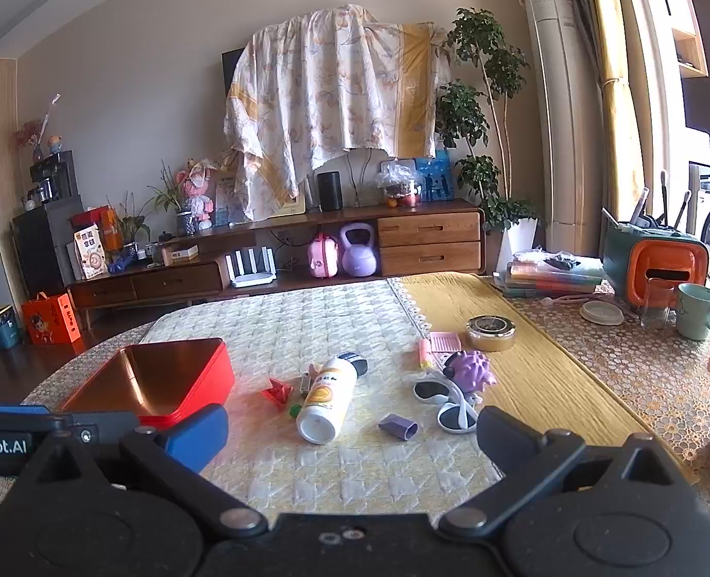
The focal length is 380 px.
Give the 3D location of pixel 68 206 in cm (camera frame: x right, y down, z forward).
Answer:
(-192.1, -59.7, 201.9)

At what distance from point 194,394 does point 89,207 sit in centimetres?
254.6

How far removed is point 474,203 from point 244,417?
1800mm

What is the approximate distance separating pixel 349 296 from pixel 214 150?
168.6cm

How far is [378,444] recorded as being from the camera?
14.15 inches

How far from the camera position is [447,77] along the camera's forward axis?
5.711 feet

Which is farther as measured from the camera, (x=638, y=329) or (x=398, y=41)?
(x=398, y=41)

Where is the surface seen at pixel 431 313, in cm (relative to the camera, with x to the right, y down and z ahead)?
(13.2, 4.2, 65.1)

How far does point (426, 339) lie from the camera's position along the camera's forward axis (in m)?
0.524

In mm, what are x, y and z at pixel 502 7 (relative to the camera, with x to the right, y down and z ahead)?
(813, -1595, 1609)

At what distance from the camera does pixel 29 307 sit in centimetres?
190.1

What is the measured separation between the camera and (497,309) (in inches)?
24.98

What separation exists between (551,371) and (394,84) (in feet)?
5.905

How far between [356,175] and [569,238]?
46.96 inches

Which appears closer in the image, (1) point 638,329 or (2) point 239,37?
(1) point 638,329

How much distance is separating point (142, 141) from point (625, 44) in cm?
268.9

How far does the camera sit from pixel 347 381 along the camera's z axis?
0.415 metres

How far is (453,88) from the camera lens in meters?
1.669

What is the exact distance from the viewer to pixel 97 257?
2060 mm

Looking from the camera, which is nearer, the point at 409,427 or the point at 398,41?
the point at 409,427

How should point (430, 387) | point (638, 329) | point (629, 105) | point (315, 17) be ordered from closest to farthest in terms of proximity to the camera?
point (430, 387) < point (638, 329) < point (629, 105) < point (315, 17)

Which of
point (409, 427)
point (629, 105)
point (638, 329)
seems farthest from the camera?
point (629, 105)

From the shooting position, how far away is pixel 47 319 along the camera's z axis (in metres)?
1.901
